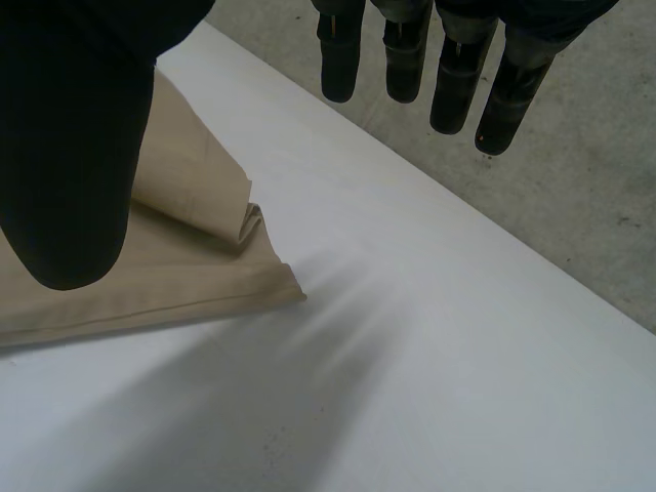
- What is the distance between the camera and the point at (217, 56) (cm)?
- Maybe 65.9 cm.
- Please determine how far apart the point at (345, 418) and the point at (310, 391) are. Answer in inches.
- About 0.9 in, straight-line.
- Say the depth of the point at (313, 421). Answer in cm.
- The depth is 20.6 cm.
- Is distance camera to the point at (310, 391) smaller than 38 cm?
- yes
